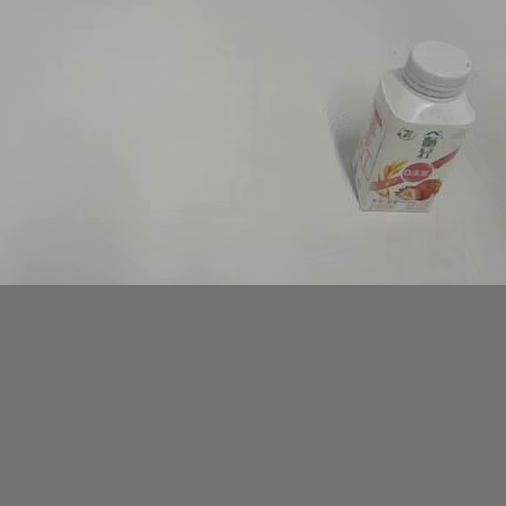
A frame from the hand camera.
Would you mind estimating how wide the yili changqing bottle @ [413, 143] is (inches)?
2.4 in
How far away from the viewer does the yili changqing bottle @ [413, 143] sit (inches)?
15.9 in
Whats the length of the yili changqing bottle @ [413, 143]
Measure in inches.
4.9 in
